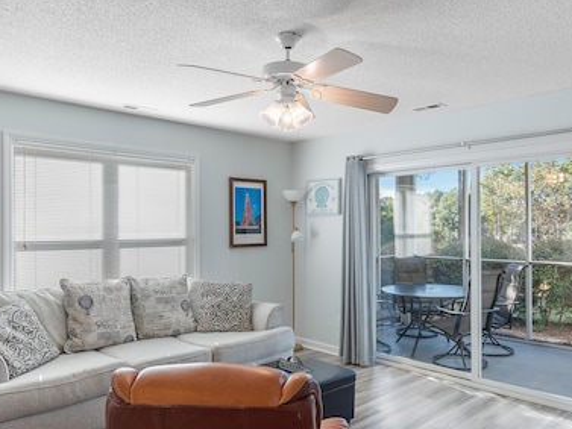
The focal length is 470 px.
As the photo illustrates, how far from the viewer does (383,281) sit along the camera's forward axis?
15.9 feet

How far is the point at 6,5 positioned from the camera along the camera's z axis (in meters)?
2.34

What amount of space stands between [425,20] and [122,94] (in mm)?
2393

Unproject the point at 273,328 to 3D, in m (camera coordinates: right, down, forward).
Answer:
(-0.10, 1.02, 4.18)

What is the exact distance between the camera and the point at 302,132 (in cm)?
518

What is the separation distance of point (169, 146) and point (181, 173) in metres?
0.29

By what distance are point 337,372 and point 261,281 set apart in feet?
7.54

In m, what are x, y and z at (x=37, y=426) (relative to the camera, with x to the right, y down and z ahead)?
(-1.45, 1.25, 2.81)

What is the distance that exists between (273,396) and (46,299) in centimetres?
303

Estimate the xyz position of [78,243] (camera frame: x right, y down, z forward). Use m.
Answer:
(-1.74, 0.25, 4.11)

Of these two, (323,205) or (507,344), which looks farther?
(323,205)

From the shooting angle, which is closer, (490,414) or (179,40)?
(179,40)

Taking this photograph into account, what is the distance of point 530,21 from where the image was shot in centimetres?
238

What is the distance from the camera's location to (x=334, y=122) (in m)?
4.61

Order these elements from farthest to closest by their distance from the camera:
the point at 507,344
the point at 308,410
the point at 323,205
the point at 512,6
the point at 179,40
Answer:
the point at 323,205, the point at 507,344, the point at 179,40, the point at 512,6, the point at 308,410

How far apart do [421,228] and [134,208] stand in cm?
270

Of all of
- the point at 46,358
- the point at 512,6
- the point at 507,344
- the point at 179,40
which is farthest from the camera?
the point at 507,344

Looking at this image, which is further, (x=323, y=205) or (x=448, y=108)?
(x=323, y=205)

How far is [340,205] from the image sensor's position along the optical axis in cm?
512

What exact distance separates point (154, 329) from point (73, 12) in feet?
8.02

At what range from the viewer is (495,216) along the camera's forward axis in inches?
155

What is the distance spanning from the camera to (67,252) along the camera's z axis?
13.3ft

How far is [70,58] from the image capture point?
3.01m
